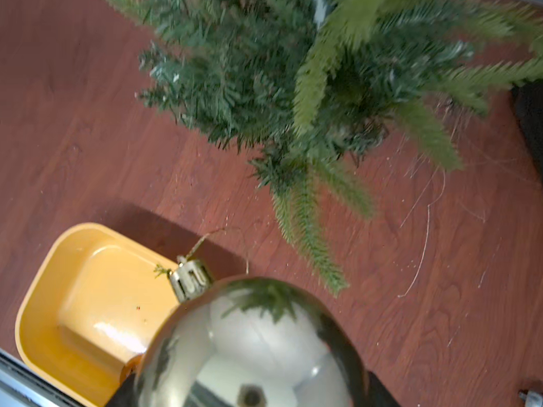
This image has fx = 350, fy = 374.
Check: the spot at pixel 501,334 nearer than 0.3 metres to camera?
no
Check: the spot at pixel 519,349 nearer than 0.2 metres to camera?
no
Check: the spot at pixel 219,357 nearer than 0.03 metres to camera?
no
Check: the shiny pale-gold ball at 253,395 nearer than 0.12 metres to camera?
yes
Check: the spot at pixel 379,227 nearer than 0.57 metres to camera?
yes
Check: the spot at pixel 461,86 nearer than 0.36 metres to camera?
yes
